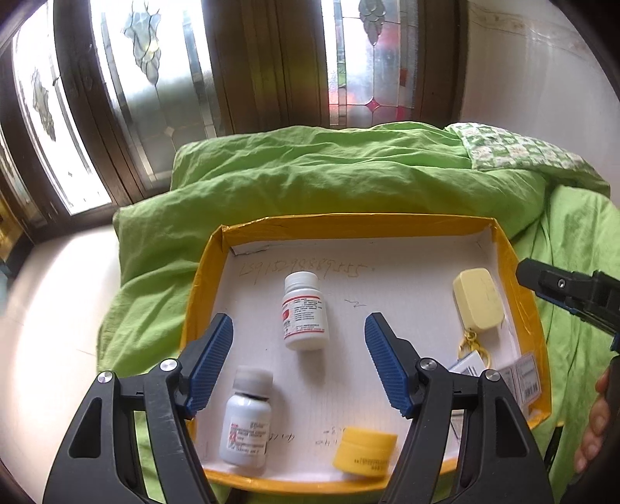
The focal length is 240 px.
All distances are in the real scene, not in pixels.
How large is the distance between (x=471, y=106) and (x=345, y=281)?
3.386 feet

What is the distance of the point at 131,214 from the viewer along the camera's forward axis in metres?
0.239

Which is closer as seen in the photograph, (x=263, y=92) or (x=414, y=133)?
(x=414, y=133)

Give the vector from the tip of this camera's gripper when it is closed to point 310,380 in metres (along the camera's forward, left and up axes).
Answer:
(0.043, -0.011, -0.067)

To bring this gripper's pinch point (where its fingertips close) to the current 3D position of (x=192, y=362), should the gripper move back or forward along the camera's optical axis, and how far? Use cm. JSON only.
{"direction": "back", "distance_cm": 5.5}

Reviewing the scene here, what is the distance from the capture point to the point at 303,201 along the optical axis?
10.04 inches

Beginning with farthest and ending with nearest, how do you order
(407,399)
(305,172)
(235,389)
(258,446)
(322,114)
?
(322,114) > (305,172) > (235,389) > (258,446) > (407,399)

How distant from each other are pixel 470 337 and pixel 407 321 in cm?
6.7

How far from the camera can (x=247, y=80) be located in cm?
68.3

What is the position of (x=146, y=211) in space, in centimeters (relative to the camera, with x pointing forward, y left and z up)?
(23.8, 17.8, 5.0)

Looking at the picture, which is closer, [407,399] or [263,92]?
[407,399]

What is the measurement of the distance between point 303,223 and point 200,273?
0.352 ft

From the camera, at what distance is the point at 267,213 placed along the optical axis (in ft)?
0.856

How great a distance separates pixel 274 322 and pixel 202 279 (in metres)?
0.075

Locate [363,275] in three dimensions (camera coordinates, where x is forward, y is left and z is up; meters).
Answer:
(0.227, -0.064, -0.020)

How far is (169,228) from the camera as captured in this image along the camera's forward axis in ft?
0.780

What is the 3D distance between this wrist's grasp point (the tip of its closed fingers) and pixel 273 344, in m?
0.080

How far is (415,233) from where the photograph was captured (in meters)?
0.235

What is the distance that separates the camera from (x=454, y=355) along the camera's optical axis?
167 mm

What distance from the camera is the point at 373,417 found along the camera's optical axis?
5.88 inches

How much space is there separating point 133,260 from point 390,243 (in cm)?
29.3

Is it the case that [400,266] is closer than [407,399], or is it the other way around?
[407,399]

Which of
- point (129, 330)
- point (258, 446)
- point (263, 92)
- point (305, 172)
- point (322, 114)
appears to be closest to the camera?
point (258, 446)

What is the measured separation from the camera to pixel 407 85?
68.8cm

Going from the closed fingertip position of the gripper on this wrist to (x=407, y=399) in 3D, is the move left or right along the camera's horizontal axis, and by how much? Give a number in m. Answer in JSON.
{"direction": "right", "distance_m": 0.037}

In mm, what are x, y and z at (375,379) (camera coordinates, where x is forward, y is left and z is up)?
(169, -63, -101)

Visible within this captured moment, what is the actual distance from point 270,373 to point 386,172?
230 mm
